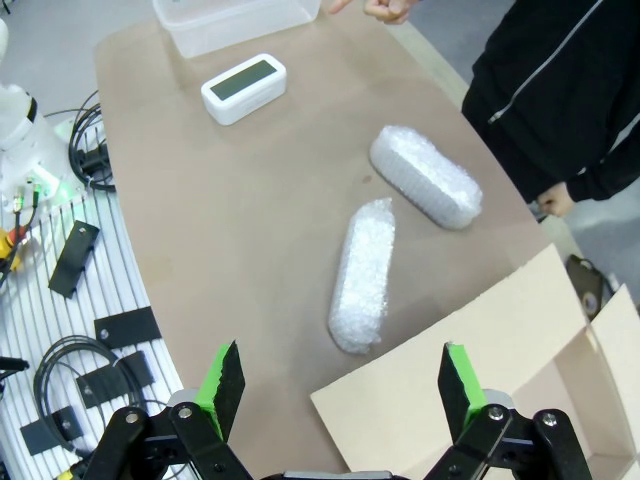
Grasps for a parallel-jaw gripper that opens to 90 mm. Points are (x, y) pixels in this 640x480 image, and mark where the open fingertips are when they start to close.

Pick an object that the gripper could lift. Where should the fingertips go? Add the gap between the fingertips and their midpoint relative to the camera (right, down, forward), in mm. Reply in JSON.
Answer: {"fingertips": [[332, 265], [391, 275]], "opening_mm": 74, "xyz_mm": [51, 28, 435]}

